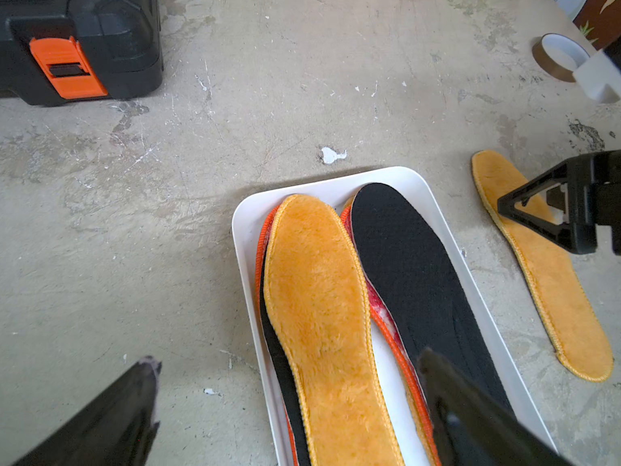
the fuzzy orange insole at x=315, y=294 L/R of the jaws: right
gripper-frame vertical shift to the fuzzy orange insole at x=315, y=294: down: 56 mm
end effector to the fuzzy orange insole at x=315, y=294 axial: 100 mm
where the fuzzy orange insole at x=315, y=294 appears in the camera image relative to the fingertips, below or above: above
